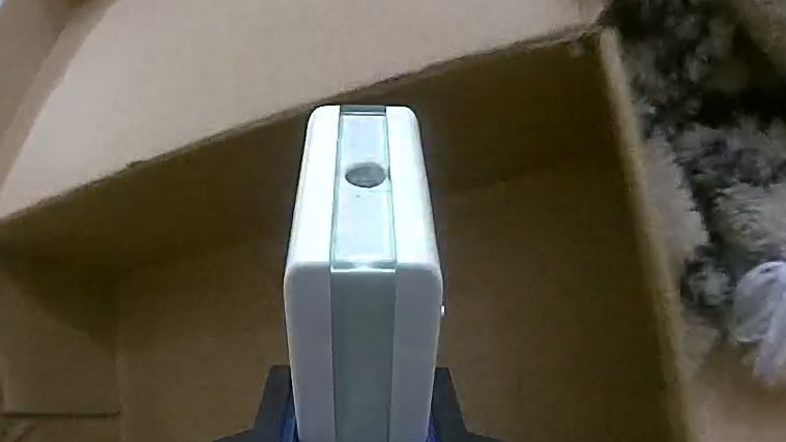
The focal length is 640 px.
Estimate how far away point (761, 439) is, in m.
0.20
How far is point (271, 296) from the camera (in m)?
0.30
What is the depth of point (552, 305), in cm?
24.4
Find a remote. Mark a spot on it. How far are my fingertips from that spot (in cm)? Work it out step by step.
Where the fingertips would meet: at (367, 401), depth ~ 12.9 cm
Remote: at (360, 366), depth ~ 8.6 cm
Ahead = object depth - fingertip depth = 8.6 - 12.9 = -4.3 cm
Right of the fingertips ~ -0.1 cm
Down from the fingertips ~ -1.7 cm
Total distance = sqrt(ahead**2 + right**2 + down**2) = sqrt((-4.3)**2 + (-0.1)**2 + (-1.7)**2) = 4.6 cm
